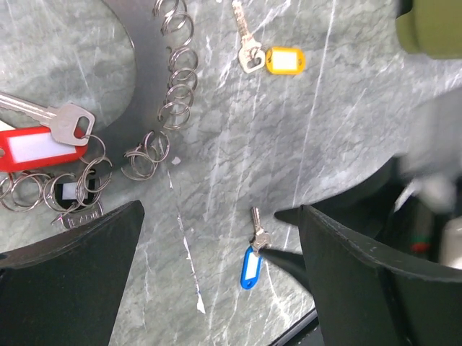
(1) In standard image pixel coordinates, would the check x(the thin silvery key at (x=61, y=120)) > x(the blue-tagged key at (x=253, y=262)) pass?
Solution: No.
(2) Seen from the camera, in which direction would pushing the yellow-tagged key at (x=283, y=60) sideways first bring it nearer to the red tag at (x=29, y=148): right or left?
Solution: Left.
(3) If this image were a map with north pointing down, which of the red tag at (x=29, y=148) or the yellow-tagged key at (x=283, y=60) would lie further north?
Solution: The red tag.
(4) To wedge a folded napkin into the gap between the thin silvery key at (x=61, y=120) and the blue-tagged key at (x=253, y=262), which side of the thin silvery key at (x=61, y=120) should it go against, from the camera's view: right or left?
Solution: Right.
(5) In a camera frame with z pointing forward, is the z-offset from the blue-tagged key at (x=253, y=262) to the thin silvery key at (x=61, y=120) positive or negative?
Solution: Negative.
(6) With y measured upward from the image's bottom edge, is the y of the blue-tagged key at (x=253, y=262) greater than the y of the red tag at (x=29, y=148)?
Solution: No.
